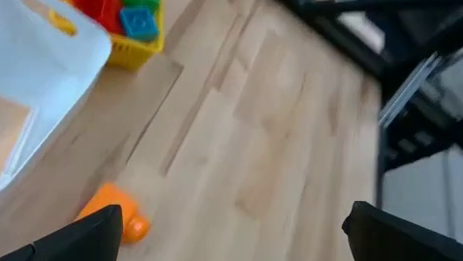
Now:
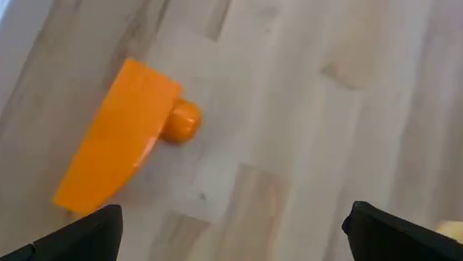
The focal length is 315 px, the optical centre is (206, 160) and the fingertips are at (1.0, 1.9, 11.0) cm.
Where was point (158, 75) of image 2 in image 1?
[125, 194]
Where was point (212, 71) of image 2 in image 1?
[160, 196]
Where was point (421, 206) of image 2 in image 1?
out of view
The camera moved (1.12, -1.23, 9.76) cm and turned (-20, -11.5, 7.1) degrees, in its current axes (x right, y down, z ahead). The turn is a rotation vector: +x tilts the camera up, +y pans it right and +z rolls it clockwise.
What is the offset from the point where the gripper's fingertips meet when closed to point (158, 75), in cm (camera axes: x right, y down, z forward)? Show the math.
Match in image 1: (125, 194)
Lens distortion: small
Without the rotation = (125, 194) rotated by (20, 11.5, -7.1) degrees = (187, 89)
Shift in x = 187 − 158 = 29 px
Pixels from centre = 187 − 206 = -19 px
Depth = (focal length × move right − pixels from centre × move ahead) / shift = (315 × 1.12 − (-19) × 9.76) / 29 = (352.8 − (-185.44)) / 29 = 538.24 / 29 = 18.6 cm
Right of the camera = (x − centre x) × depth / focal length = (158 − 206) × 18.6 / 315 = -2.8 cm
Down from the camera = (y − centre y) × depth / focal length = (75 − 160) × 18.6 / 315 = -5.0 cm
From the fingertips = (right, down, depth) − fingertips = (-2.8, -5.0, 18.6) − (1.0, 1.9, 11.0) = (-3.8, -6.9, 7.6) cm
Between the fingers? no
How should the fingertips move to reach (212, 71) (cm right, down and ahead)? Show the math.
Match in image 1: (160, 196)
Lens distortion: small
Without the rotation = (160, 196) rotated by (20, 11.5, -7.1) degrees = (222, 86)
Shift in y = 86 − 71 = 15 px
Pixels from centre = 86 − 160 = -74 px
Depth = (focal length × move down − pixels from centre × move ahead) / shift = (315 × (-1.23) − (-74) × 9.76) / 15 = (-387.45 − (-722.24)) / 15 = 334.79 / 15 = 22.3 cm
Right of the camera = (x − centre x) × depth / focal length = (212 − 206) × 22.3 / 315 = 0.4 cm
Down from the camera = (y − centre y) × depth / focal length = (71 − 160) × 22.3 / 315 = -6.3 cm
From the fingertips = (right, down, depth) − fingertips = (0.4, -6.3, 22.3) − (1.0, 1.9, 11.0) = (-0.6, -8.2, 11.3) cm
Between the fingers? no
